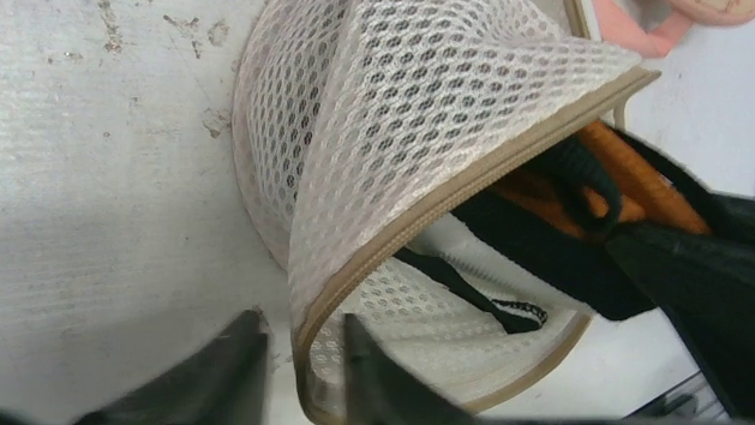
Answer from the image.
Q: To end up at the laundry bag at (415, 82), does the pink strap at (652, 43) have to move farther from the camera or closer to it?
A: Closer
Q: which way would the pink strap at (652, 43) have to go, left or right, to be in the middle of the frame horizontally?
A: Left
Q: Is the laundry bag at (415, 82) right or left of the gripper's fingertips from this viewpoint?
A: Right
